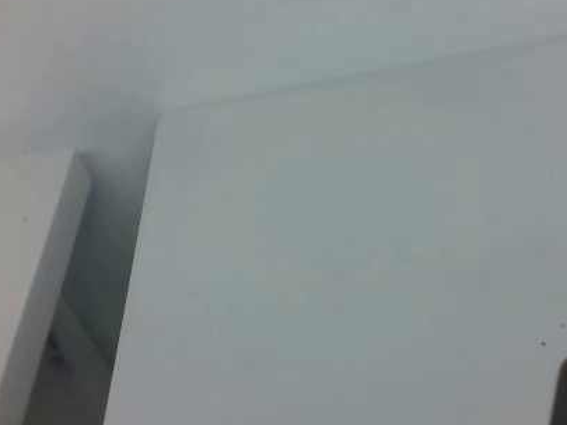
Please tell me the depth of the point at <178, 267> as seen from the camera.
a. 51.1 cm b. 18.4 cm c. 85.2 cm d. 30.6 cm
a
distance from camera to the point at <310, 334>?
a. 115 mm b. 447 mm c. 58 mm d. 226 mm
b
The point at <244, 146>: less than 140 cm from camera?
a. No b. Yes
b
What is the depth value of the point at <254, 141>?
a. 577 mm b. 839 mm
a
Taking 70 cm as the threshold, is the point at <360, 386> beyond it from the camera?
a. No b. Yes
a
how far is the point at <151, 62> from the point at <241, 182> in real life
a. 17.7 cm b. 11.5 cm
b
